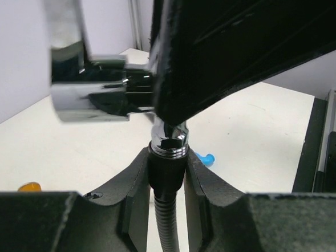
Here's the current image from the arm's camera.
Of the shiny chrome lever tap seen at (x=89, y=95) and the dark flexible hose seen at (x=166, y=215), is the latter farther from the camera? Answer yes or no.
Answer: Yes
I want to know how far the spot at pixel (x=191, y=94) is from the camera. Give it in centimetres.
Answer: Its depth is about 8.6 centimetres.
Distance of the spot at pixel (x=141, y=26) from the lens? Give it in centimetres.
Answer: It's about 90.4 centimetres away.
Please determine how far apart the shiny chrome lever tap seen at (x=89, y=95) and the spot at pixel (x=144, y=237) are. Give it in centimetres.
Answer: The distance is about 6.6 centimetres.
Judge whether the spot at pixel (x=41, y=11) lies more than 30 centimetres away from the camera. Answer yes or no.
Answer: Yes
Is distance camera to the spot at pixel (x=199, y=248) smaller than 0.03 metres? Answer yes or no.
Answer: No
